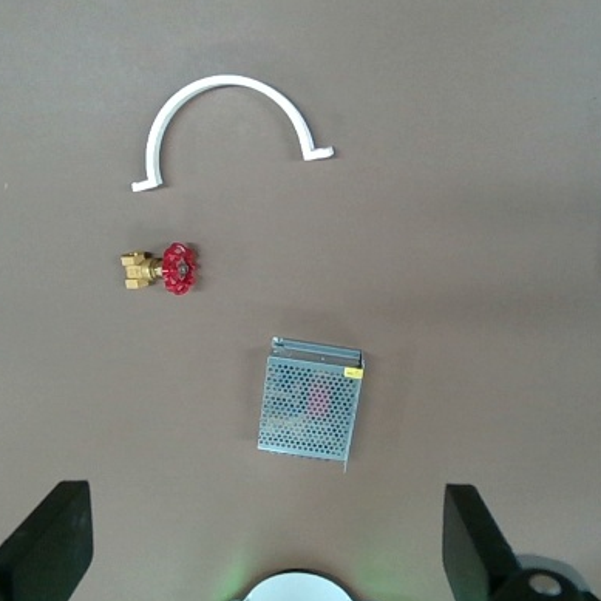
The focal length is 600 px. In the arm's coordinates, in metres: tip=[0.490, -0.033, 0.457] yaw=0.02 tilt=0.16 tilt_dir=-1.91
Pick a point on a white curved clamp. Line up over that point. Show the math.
White curved clamp: pixel (311, 153)
Spot straight below the gripper: (320, 243)
Gap right in the picture: about -0.006 m
Gap up in the picture: about 0.090 m
Picture right, in the arm's axes = (cos(yaw), sin(yaw)) = (cos(0.02), sin(0.02)) = (1.000, 0.020)
Picture up, in the arm's axes = (-sin(yaw), cos(yaw)) = (-0.020, 1.000)
Move = gap right * picture right + gap up * picture up = -0.006 * (1.000, 0.020) + 0.090 * (-0.020, 1.000) = (-0.008, 0.090) m
New position = tip + move = (0.490, -0.033) + (-0.008, 0.090) = (0.482, 0.057) m
Distance to move = sqrt((-0.008)^2 + 0.090^2) = 0.090 m
Already lined up (within 0.02 m)? 0.090 >= 0.02, so no
